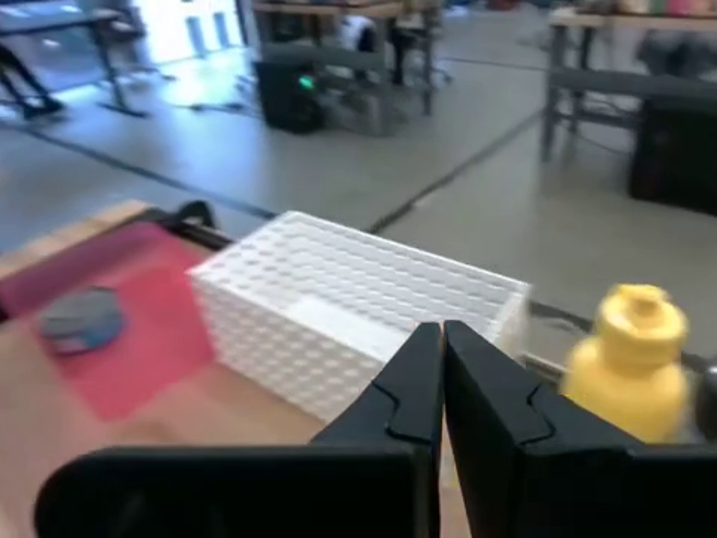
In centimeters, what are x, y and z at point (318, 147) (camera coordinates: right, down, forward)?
(-26.7, -84.7, 342.3)

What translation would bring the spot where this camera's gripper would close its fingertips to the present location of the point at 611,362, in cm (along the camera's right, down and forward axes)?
(13.6, 4.0, 18.1)

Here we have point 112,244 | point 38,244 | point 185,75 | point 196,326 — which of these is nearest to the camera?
point 196,326

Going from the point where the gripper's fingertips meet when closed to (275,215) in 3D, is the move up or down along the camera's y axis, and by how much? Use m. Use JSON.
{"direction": "up", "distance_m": 0.303}

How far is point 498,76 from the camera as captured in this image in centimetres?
449.5

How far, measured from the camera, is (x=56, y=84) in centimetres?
437.7

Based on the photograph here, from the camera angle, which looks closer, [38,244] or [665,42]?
[38,244]

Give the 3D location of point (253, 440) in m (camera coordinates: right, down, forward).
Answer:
(-0.095, 0.156, 0.457)

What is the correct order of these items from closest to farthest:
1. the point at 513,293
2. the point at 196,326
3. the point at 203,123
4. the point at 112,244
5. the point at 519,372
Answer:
the point at 519,372, the point at 513,293, the point at 196,326, the point at 112,244, the point at 203,123

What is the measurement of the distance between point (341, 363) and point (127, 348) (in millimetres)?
313

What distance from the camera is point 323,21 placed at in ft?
12.420

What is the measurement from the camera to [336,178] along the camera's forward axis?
2.987 metres

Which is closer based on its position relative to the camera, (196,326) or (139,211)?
(196,326)

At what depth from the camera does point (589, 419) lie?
6.2 centimetres

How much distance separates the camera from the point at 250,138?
3.684m

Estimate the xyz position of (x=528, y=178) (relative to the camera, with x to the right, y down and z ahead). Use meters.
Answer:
(0.992, -0.529, 2.765)

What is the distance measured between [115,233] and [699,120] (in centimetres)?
247.6

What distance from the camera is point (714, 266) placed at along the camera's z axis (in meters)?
1.946

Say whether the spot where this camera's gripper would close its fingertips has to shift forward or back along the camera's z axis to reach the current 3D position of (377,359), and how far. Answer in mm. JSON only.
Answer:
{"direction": "forward", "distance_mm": 249}

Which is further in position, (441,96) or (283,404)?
(441,96)

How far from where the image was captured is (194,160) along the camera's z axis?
339.3cm

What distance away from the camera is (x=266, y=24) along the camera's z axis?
3910 mm

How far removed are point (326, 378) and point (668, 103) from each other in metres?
2.527

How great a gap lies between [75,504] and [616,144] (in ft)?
11.747

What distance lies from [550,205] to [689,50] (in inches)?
56.22

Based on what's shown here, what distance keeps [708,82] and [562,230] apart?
1120mm

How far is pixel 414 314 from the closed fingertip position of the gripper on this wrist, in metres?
0.413
